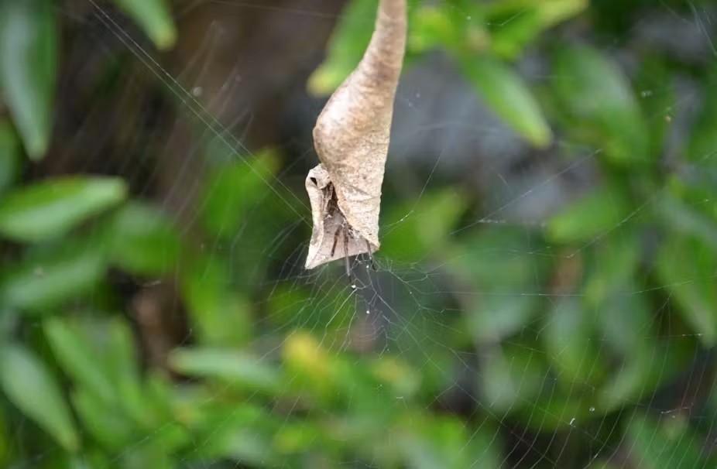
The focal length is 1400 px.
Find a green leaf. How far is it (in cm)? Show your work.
Pixel: (601, 104)
Edge pixels: (562, 47), (639, 162)
Span in pixels = √((639 - 562)² + (162 - 47)²) = 138 px
True span ≈ 5.0 cm
Depth = focal length · true span / span in pixels = 1400 · 5.0 / 138 = 50.7 cm
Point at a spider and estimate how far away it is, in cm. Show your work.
Pixel: (346, 237)
Edge pixels: (338, 225), (375, 270)
Span in pixels = √((375 - 338)² + (270 - 225)²) = 58 px
True span ≈ 1.3 cm
Depth = focal length · true span / span in pixels = 1400 · 1.3 / 58 = 31.4 cm
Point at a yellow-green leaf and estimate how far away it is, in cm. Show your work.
Pixel: (507, 97)
Edge pixels: (463, 54), (550, 142)
Span in pixels = √((550 - 463)² + (142 - 54)²) = 124 px
True span ≈ 4.2 cm
Depth = focal length · true span / span in pixels = 1400 · 4.2 / 124 = 47.4 cm
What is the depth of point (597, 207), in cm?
49.2
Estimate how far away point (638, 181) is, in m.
0.499
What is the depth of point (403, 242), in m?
0.495
